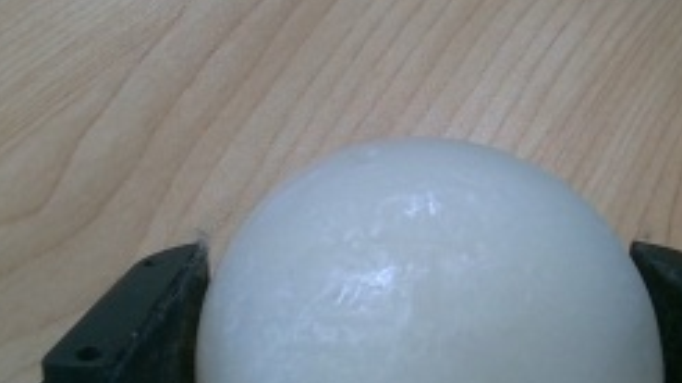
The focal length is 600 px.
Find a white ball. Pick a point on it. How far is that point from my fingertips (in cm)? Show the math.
Where the fingertips would meet: pixel (403, 287), depth ≈ 11.4 cm
White ball: pixel (431, 353), depth ≈ 6.6 cm
Ahead = object depth - fingertip depth = 6.6 - 11.4 = -4.8 cm
Right of the fingertips ≈ -0.1 cm
Down from the fingertips ≈ 0.4 cm
Distance = √(ahead² + right² + down²) = √((-4.8)² + (-0.1)² + 0.4²) = 4.8 cm
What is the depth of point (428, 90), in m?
0.14
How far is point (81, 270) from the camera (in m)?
0.12
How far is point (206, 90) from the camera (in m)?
0.14
